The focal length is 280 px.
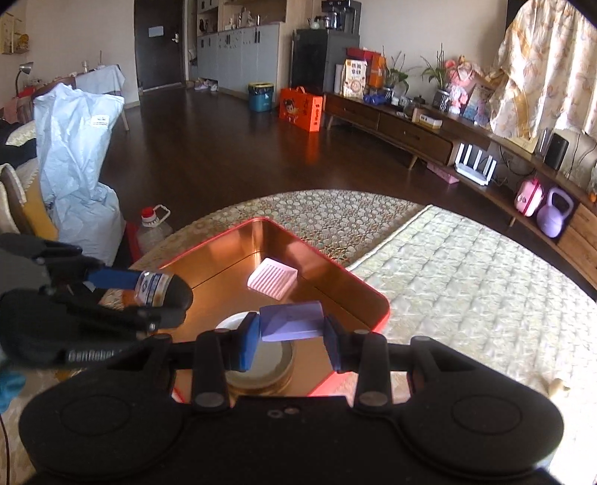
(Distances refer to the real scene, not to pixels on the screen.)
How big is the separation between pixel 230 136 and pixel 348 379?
2.167 meters

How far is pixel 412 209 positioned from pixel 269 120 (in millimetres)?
2264

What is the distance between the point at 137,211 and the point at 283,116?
165.7 centimetres

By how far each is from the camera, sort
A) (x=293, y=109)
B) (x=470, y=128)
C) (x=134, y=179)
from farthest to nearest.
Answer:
(x=293, y=109), (x=134, y=179), (x=470, y=128)

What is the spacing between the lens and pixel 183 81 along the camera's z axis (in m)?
4.042

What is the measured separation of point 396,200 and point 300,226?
209 millimetres

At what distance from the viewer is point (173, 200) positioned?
1.361 meters

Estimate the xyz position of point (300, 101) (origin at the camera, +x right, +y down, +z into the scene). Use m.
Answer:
(0.058, -1.283, 2.077)

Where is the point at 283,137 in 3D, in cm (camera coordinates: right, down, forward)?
(-7.7, -91.6, 204.6)

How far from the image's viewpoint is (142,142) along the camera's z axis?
2.025m

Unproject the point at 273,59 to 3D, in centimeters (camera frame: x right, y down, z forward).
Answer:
(-20.1, -197.7, 230.9)

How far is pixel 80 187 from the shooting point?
636mm

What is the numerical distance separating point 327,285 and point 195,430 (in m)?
0.251

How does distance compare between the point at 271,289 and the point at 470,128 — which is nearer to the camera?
the point at 271,289

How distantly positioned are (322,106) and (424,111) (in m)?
0.881

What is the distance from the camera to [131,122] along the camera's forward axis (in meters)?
2.560

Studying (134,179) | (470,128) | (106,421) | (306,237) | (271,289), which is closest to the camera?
(106,421)

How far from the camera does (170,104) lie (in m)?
3.067

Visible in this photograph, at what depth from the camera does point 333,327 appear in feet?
0.378

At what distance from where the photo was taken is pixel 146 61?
351.7 cm

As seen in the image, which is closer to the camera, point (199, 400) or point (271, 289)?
point (199, 400)

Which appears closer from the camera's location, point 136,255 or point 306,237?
point 306,237

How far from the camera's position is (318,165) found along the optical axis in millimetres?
1703
